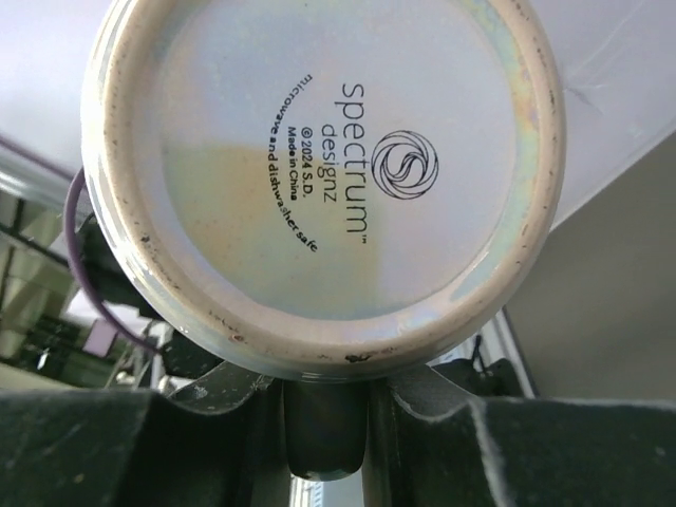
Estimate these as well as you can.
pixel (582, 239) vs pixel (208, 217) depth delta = 0.47 m
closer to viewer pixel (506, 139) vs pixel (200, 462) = Pixel (200, 462)
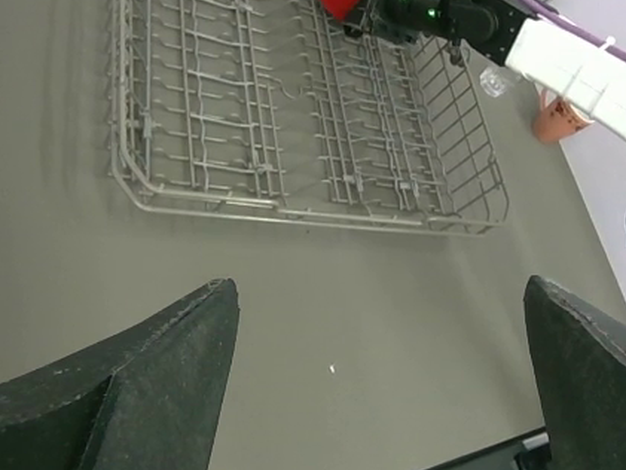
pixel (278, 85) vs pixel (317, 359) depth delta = 0.12 m
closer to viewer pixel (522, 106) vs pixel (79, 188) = Pixel (79, 188)
